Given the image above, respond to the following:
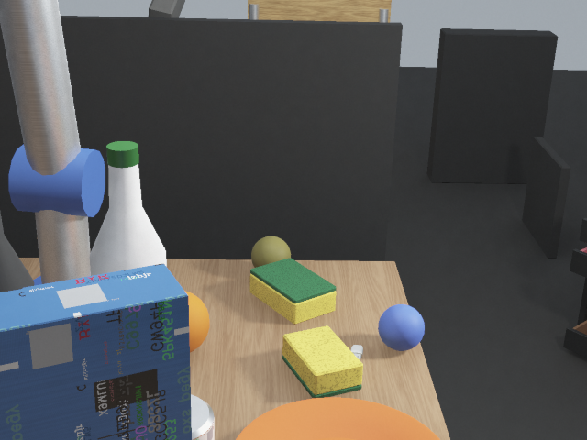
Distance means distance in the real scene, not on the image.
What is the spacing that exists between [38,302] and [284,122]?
84.0 cm

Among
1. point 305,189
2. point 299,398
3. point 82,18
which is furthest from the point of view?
point 305,189

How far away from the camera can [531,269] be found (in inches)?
113.74

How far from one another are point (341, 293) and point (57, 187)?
41.2 cm

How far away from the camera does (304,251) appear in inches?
58.54

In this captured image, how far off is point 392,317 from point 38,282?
1.509 ft

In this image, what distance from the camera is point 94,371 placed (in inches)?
23.74

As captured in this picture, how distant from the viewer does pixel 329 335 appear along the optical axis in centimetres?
105.2

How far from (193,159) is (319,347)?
49.9 cm

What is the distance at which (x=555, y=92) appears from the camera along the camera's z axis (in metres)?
4.970

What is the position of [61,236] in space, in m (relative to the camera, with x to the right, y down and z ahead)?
(-0.283, 0.020, 1.084)

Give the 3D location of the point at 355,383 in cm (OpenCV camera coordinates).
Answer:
(7.0, 18.5, 100.2)

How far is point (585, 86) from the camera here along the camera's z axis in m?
5.102

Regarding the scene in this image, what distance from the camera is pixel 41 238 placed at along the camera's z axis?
109.2 centimetres

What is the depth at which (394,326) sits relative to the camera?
1059mm

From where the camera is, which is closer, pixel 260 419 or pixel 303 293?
pixel 260 419

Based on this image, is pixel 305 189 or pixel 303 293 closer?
pixel 303 293

